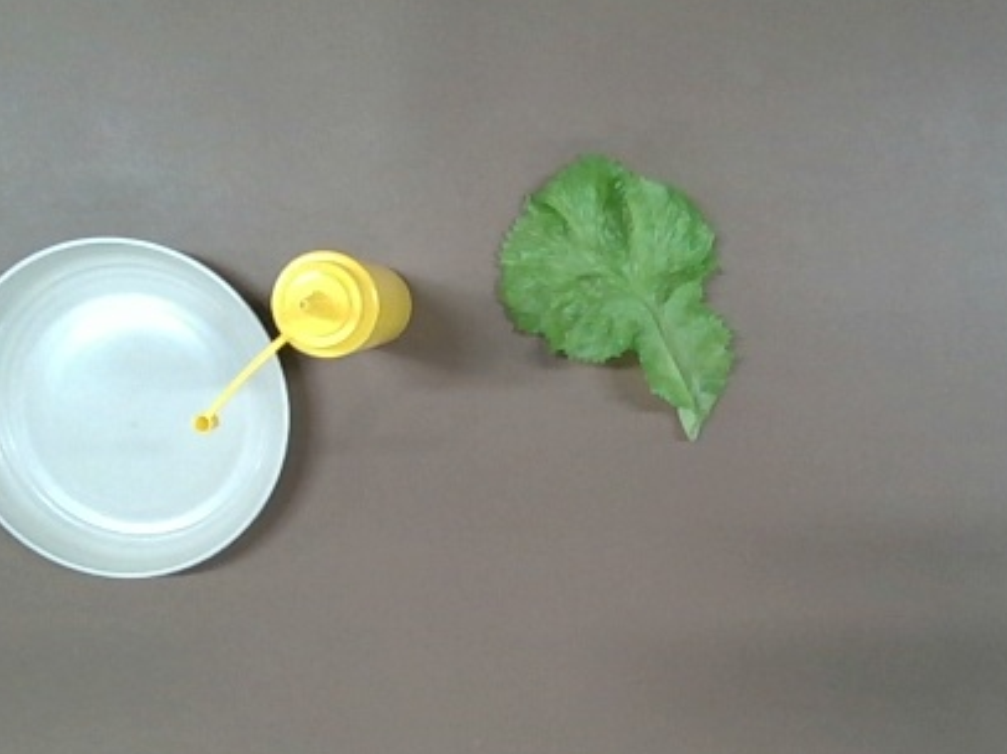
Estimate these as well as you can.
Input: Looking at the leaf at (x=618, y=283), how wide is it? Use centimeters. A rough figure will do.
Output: 15
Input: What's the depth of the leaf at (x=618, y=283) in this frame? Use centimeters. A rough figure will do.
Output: 55
